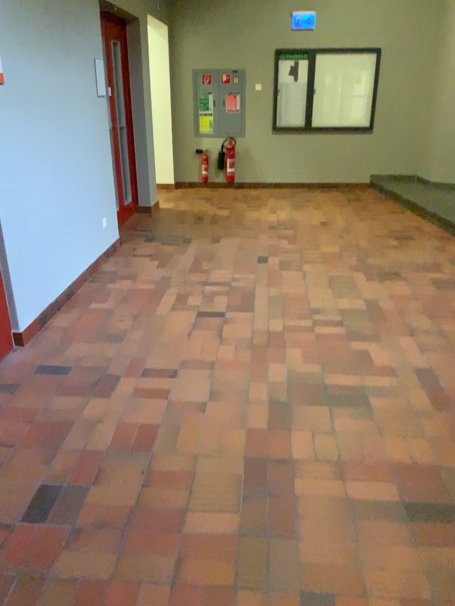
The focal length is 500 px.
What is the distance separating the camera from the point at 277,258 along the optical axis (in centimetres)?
475

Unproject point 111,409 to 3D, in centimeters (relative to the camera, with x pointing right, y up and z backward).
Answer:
(-57, -56, -249)

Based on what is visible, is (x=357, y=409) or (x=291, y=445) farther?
(x=357, y=409)

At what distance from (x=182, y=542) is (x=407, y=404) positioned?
135cm

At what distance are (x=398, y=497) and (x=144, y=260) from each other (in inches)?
129

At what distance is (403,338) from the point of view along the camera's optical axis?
10.5ft

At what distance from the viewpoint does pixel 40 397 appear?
2592 millimetres

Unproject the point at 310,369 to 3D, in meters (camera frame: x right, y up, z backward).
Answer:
(0.48, -0.41, -2.85)

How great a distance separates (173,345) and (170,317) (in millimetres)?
423

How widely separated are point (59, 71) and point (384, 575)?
3.53 meters

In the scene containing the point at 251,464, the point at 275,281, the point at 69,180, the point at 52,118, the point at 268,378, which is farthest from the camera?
the point at 275,281

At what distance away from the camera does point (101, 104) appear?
4441 mm

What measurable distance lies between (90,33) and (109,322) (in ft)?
7.94

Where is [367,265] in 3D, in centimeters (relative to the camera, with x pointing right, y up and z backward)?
(127, 28, -455)

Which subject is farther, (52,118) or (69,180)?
(69,180)

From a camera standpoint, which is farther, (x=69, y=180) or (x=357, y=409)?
(x=69, y=180)

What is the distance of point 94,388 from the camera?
2.67 meters

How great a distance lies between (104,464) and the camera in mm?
2119

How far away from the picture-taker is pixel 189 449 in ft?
7.23

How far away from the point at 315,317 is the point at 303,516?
181 centimetres

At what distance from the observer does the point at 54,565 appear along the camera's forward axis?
5.44 feet

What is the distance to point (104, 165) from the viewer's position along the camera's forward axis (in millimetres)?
4598

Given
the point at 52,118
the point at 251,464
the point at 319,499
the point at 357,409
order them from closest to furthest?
the point at 319,499 → the point at 251,464 → the point at 357,409 → the point at 52,118
